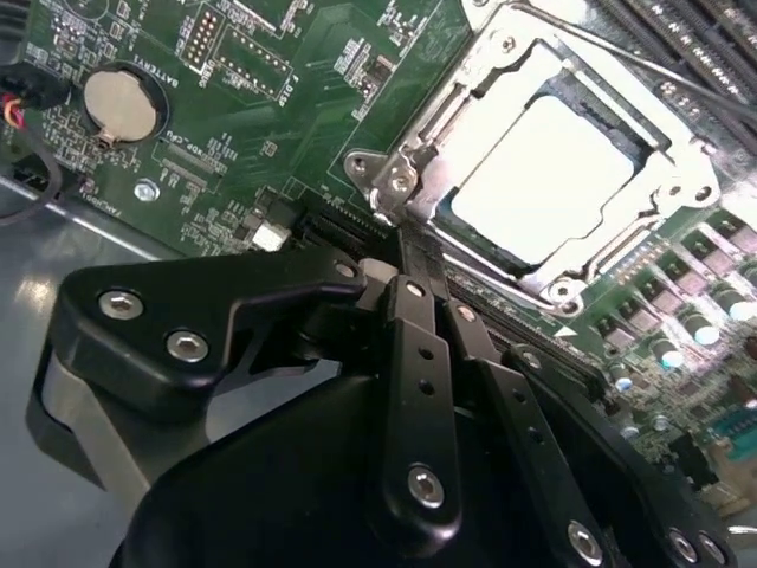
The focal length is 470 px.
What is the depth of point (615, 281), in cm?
16.9
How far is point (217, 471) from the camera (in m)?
0.061
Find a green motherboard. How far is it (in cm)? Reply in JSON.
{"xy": [296, 83], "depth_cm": 13.4}
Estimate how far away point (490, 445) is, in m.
0.087
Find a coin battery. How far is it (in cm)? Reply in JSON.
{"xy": [120, 105], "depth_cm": 13.3}
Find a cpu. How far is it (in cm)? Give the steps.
Position in the image: (543, 176)
Endpoints: (497, 244), (592, 126)
Apparent size = sqrt((592 - 497)^2 + (244 - 126)^2) = 151 px
True size ≈ 4.4 cm
Depth = focal length * true size / apparent size = 470 * 4.4 / 151 = 13.7 cm
